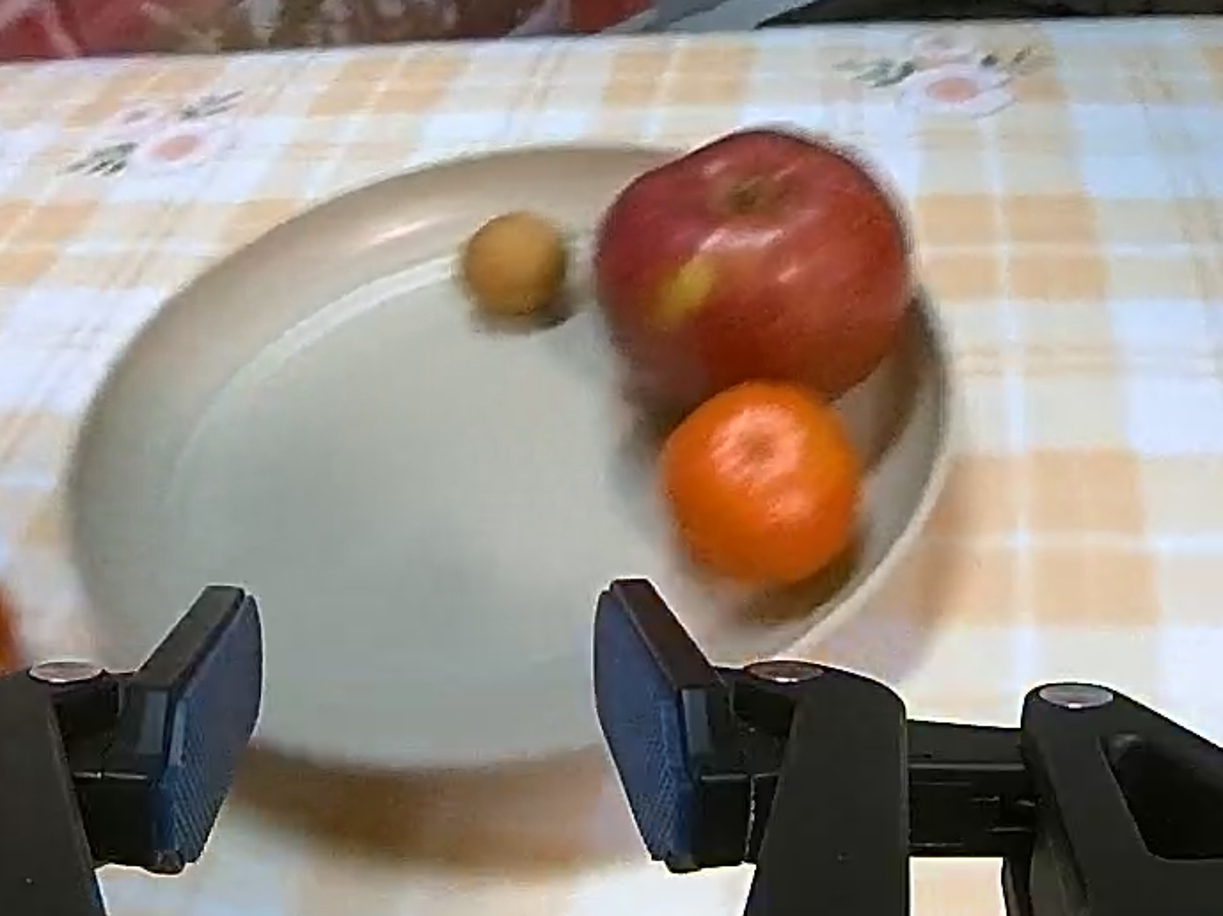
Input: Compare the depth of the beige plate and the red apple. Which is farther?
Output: The beige plate.
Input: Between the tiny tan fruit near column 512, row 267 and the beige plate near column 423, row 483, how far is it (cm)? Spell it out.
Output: Six centimetres.
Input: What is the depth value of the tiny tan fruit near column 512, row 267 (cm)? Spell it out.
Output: Thirty-three centimetres.
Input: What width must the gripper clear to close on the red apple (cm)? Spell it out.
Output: Seven centimetres.
